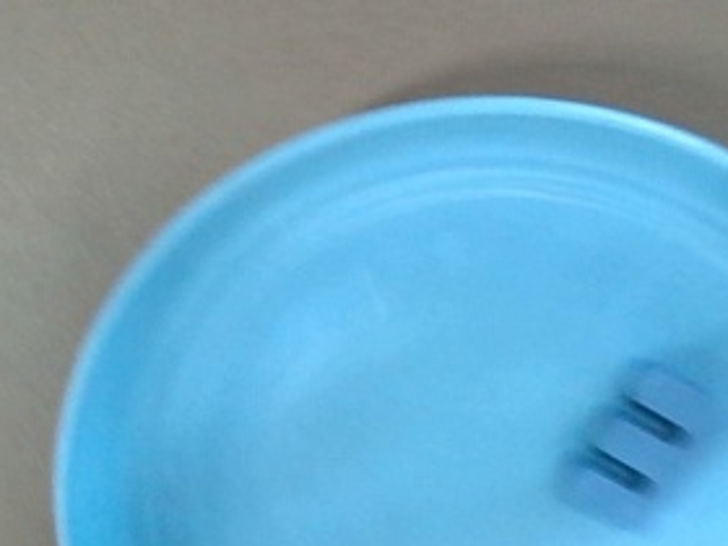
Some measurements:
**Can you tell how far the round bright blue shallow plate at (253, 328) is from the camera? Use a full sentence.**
Relative to the camera, the round bright blue shallow plate at (253, 328) sits at a depth of 225 mm.

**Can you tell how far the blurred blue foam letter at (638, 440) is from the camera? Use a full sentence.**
Relative to the camera, the blurred blue foam letter at (638, 440) sits at a depth of 214 mm.

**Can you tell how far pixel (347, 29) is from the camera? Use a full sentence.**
Relative to the camera, pixel (347, 29) sits at a depth of 214 mm.

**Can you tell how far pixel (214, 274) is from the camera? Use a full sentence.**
Relative to the camera, pixel (214, 274) sits at a depth of 219 mm.

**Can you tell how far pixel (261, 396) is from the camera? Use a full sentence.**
Relative to the camera, pixel (261, 396) sits at a depth of 231 mm.

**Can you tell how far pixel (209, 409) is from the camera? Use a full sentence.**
Relative to the camera, pixel (209, 409) sits at a depth of 231 mm.

